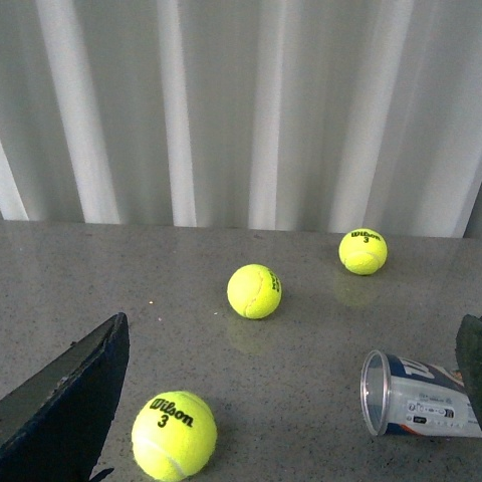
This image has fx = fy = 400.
the ball at [174, 437] left-right offset from the fingertips (mm; positive means right) = -69
the ball at [174, 437] height off gripper centerline, wrist view (mm; positive means up) = -209
approach-axis distance from fingertips to the ball at [174, 437] (mm) = 114
